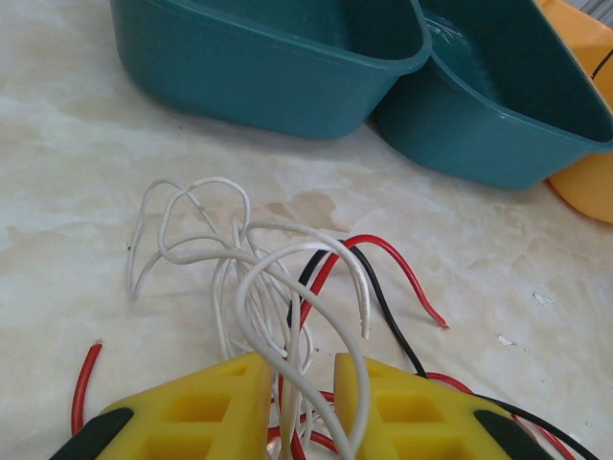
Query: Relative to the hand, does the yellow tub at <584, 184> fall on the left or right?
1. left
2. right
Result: 2
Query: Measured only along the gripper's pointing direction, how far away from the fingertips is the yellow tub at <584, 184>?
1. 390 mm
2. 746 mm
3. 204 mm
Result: 3
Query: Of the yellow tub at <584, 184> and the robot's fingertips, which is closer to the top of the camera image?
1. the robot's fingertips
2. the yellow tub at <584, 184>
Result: 2
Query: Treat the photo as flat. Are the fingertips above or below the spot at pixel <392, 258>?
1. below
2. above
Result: 1
